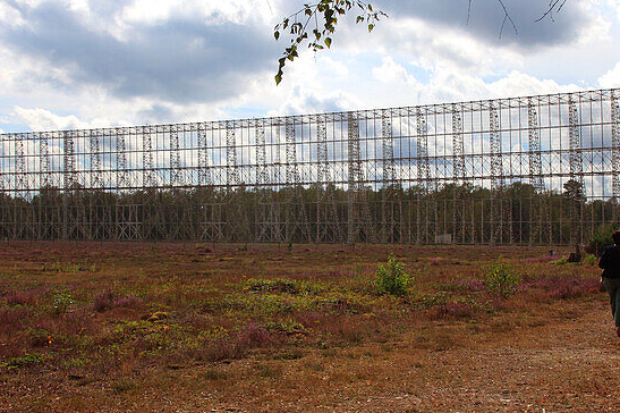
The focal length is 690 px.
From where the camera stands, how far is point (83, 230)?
59.9 metres

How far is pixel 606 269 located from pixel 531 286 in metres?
7.81

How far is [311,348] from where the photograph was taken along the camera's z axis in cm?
1003

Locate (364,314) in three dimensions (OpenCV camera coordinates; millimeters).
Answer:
(1071, 2121, 13429)

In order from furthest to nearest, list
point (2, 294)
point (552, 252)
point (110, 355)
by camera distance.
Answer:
1. point (552, 252)
2. point (2, 294)
3. point (110, 355)

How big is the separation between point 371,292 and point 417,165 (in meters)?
32.6

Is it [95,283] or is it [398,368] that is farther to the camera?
[95,283]

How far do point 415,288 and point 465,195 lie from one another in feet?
100

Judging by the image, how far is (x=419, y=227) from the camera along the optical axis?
161ft

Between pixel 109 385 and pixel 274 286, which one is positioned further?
pixel 274 286

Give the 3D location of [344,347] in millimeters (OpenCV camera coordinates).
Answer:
(504, 2073, 10084)

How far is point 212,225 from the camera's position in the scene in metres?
56.0

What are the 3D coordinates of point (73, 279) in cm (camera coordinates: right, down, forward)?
(-776, 241, 2280)

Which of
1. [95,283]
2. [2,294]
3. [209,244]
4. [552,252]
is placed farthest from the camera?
[209,244]

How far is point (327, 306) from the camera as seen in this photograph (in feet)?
47.2

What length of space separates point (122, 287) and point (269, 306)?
22.0ft

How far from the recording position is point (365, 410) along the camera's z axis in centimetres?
659

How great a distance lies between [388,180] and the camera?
49698mm

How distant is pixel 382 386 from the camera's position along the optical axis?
754 cm

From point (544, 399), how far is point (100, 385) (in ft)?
15.8

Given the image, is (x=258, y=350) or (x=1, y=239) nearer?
(x=258, y=350)

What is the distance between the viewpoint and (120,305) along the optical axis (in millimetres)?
14790

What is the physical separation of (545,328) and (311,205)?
42048 mm
